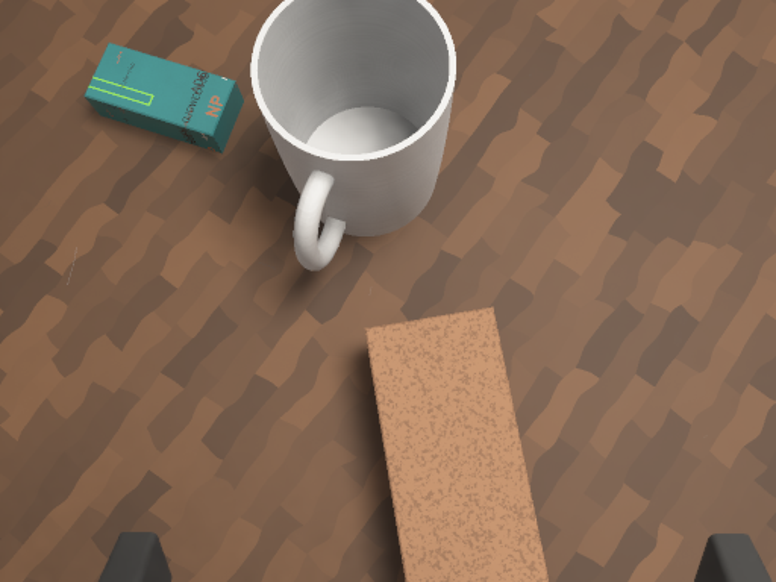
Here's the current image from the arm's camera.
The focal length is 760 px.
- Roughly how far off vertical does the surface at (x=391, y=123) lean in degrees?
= 90
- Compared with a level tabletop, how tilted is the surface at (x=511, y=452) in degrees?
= 1
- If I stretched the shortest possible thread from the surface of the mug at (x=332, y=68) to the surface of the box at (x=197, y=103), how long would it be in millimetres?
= 37
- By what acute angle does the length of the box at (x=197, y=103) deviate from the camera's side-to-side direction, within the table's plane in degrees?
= 19
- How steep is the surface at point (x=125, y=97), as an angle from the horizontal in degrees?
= 1
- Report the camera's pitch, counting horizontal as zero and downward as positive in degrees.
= 77
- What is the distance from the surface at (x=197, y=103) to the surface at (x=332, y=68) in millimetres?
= 73
